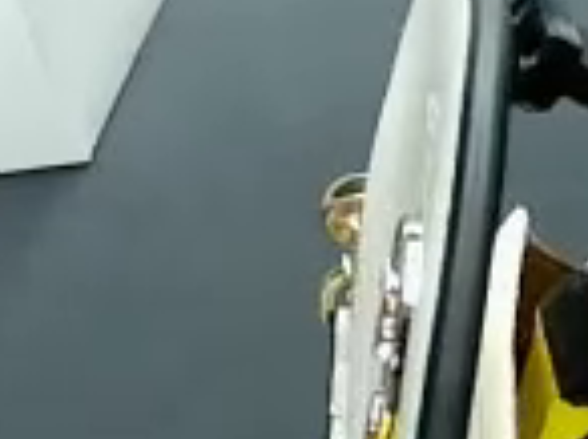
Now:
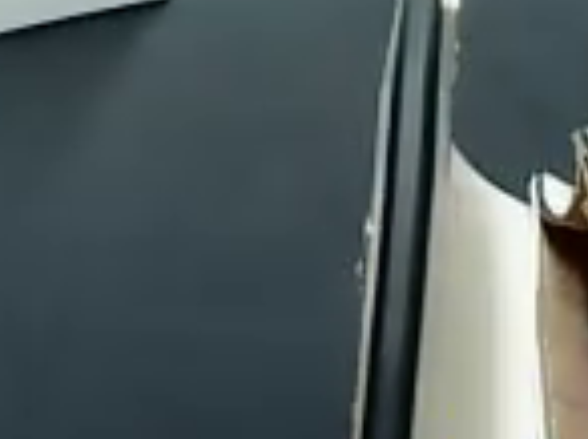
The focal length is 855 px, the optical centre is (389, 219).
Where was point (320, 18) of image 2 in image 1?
[216, 188]
